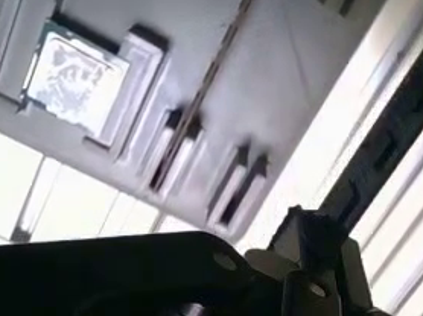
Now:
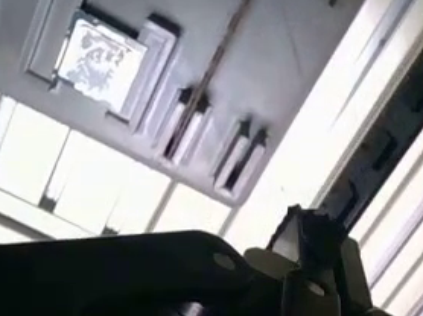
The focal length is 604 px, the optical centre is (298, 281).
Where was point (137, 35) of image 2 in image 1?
[118, 50]
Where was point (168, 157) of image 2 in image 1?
[155, 188]
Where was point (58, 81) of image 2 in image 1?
[28, 102]
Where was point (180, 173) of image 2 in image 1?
[169, 206]
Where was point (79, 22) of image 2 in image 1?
[50, 35]
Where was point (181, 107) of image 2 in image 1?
[170, 131]
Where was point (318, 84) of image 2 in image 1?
[327, 104]
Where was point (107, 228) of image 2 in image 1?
hidden
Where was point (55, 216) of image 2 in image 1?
hidden
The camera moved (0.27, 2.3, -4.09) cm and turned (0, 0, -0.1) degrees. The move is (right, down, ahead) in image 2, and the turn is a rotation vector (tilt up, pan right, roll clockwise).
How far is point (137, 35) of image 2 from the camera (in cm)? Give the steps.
Same point in image 1: (118, 50)
Lens distortion: small
Without the rotation = (118, 50) rotated by (0, 0, 0.1) degrees = (118, 50)
Parallax in x = 118 − 137 = -19 px
Pixels from centre = 118 − 298 = -180 px
Depth = (focal length × move right − pixels from centre × move ahead) / parallax = (604 × 0.27 − (-180) × (-4.09)) / (-19) = (163.08 − 736.2) / (-19) = -573.12 / (-19) = 30.2 cm
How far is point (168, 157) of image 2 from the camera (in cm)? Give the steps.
Same point in image 1: (155, 188)
Lens distortion: small
Without the rotation = (155, 188) rotated by (0, 0, 0.1) degrees = (155, 188)
Parallax in y = 188 − 157 = 31 px
Pixels from centre = 188 − 281 = -93 px
Depth = (focal length × move down − pixels from centre × move ahead) / parallax = (604 × 2.3 − (-93) × (-4.09)) / 31 = (1389.2 − 380.37) / 31 = 1008.83 / 31 = 32.5 cm
